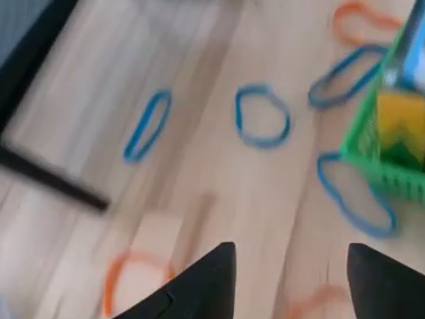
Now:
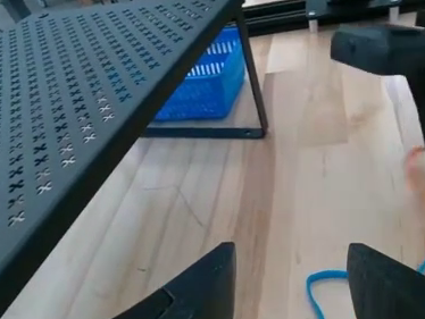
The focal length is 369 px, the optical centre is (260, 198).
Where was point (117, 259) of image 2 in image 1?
[122, 77]
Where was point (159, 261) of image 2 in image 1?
[148, 79]
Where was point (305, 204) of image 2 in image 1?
[255, 37]
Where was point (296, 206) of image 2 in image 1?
[249, 38]
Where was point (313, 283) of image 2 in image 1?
[242, 95]
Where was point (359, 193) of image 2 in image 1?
[298, 27]
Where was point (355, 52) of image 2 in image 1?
out of view
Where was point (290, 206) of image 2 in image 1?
[245, 38]
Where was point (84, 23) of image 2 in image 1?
out of view
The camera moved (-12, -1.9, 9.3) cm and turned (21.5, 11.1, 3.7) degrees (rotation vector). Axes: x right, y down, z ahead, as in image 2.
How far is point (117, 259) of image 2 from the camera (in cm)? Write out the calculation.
Match in image 1: (122, 77)
Lens distortion: small
Corrected for the turn = (122, 77) rotated by (-21.5, -11.1, -3.7) degrees = (38, 227)
Parallax in x = 38 - 117 = -79 px
Pixels from centre = 38 - 260 = -222 px
Depth = (focal length * move right - pixels from centre * move ahead) / parallax = (369 * (-12) - (-222) * 9.3) / (-79) = (-4428 - (-2064.6)) / (-79) = -2363.4 / (-79) = 29.9 cm
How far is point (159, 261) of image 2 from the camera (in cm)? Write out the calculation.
Match in image 1: (148, 79)
Lens distortion: small
Corrected for the turn = (148, 79) rotated by (-21.5, -11.1, -3.7) degrees = (67, 228)
Parallax in x = 67 - 159 = -92 px
Pixels from centre = 67 - 260 = -193 px
Depth = (focal length * move right - pixels from centre * move ahead) / parallax = (369 * (-12) - (-193) * 9.3) / (-92) = (-4428 - (-1794.9)) / (-92) = -2633.1 / (-92) = 28.6 cm
